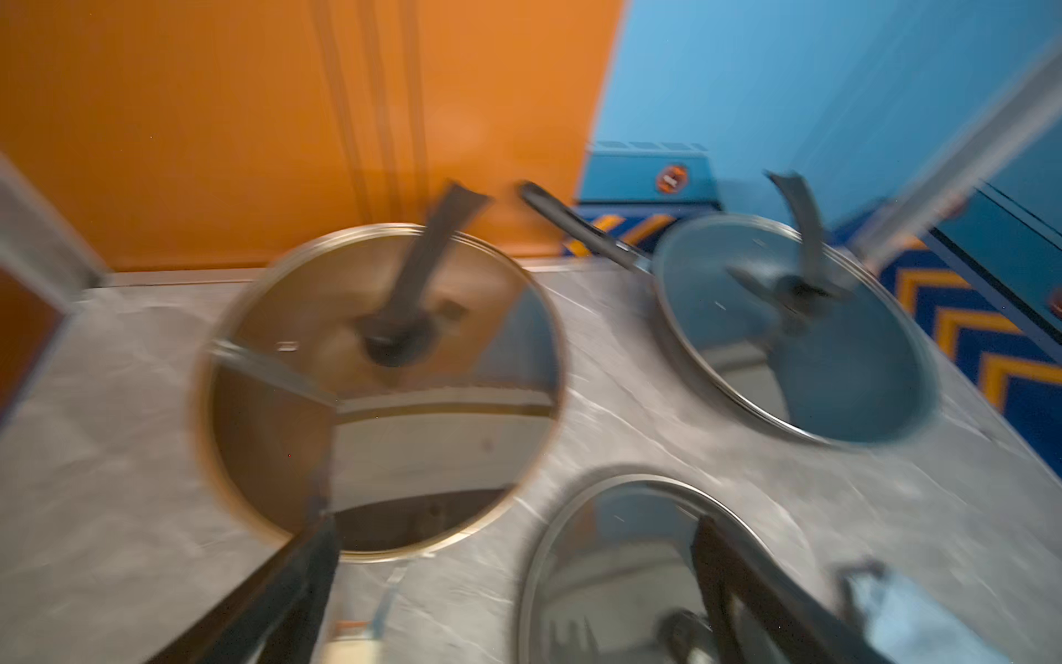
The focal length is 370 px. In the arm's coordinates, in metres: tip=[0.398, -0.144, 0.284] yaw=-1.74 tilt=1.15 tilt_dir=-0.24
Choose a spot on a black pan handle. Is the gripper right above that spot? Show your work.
Black pan handle: pixel (536, 197)
Spot straight below the gripper: (470, 610)
Gap right in the picture ≈ 0.042 m
Gap up in the picture ≈ 0.365 m
Picture right, in the arm's axes = (cos(yaw), sin(yaw)) = (cos(-1.74), sin(-1.74)) = (-0.168, -0.986)
Picture up, in the arm's axes = (-sin(yaw), cos(yaw)) = (0.986, -0.168)
Move = gap right × picture right + gap up × picture up = 0.042 × (-0.168, -0.986) + 0.365 × (0.986, -0.168) = (0.353, -0.103) m
Target = tip + move = (0.398, -0.144) + (0.353, -0.103) = (0.751, -0.247) m
Distance to move = √(0.353² + (-0.103)²) = 0.368 m
Lined up (within 0.02 m)? 0.368 ≥ 0.02, so no
